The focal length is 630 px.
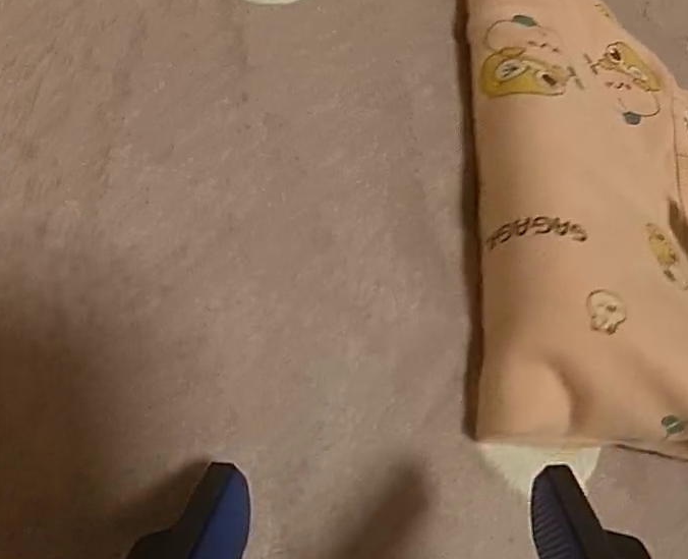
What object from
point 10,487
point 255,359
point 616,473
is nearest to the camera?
point 10,487

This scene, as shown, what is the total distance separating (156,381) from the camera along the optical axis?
0.404 feet

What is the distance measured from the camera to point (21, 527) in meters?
0.098

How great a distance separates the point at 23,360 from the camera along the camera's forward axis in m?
0.110

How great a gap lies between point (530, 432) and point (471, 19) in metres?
0.163

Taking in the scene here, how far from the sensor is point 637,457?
202 mm

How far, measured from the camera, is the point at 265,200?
15.5cm

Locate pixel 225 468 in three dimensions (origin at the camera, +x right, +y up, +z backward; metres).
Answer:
(-0.022, -0.034, -0.111)

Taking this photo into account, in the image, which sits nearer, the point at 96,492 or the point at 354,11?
the point at 96,492

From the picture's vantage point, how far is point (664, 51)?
1.237 ft

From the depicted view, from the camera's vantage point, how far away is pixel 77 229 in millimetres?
125

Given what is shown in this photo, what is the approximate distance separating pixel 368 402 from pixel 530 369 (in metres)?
0.049

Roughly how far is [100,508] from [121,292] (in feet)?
0.145

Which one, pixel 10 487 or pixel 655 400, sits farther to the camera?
pixel 655 400

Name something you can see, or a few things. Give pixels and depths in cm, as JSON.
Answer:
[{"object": "garment", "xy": [579, 226], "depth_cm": 18.8}]

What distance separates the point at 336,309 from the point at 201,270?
0.117 ft

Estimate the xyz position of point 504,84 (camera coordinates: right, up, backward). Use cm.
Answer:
(5.6, 7.0, -21.0)

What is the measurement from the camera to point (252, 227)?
150mm
